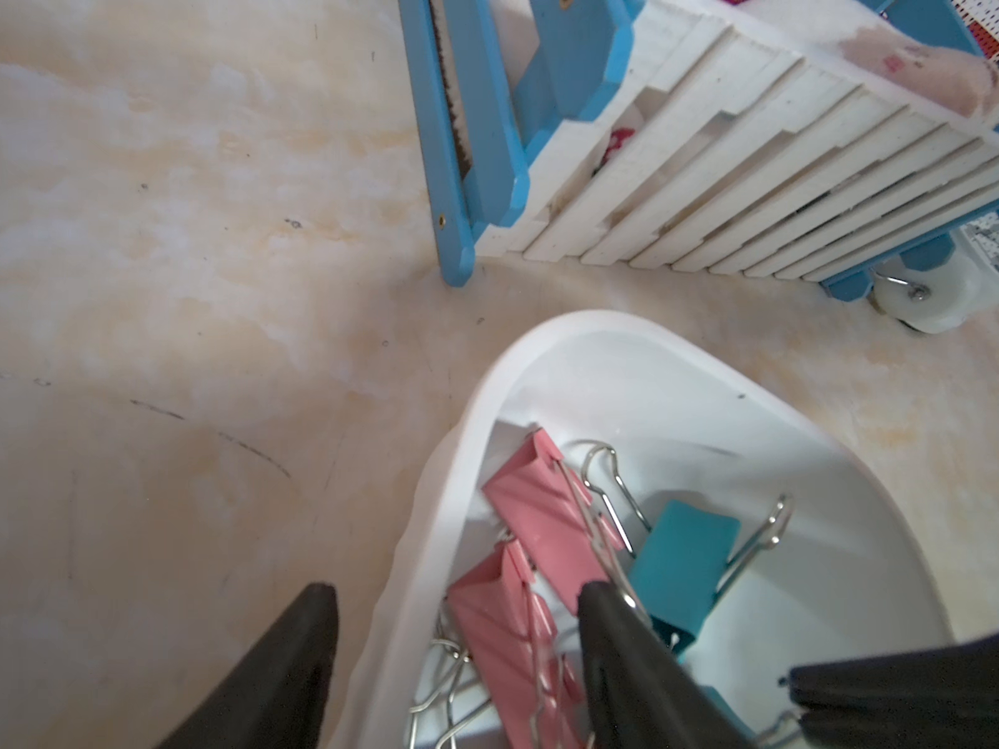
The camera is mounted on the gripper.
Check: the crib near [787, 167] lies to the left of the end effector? Nope
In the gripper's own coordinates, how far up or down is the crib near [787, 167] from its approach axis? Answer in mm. Up by 80 millimeters
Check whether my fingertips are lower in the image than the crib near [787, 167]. Yep
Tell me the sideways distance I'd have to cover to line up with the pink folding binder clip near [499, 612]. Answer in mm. Right by 14 millimeters
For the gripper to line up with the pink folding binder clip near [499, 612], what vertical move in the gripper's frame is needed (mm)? Down by 26 millimeters
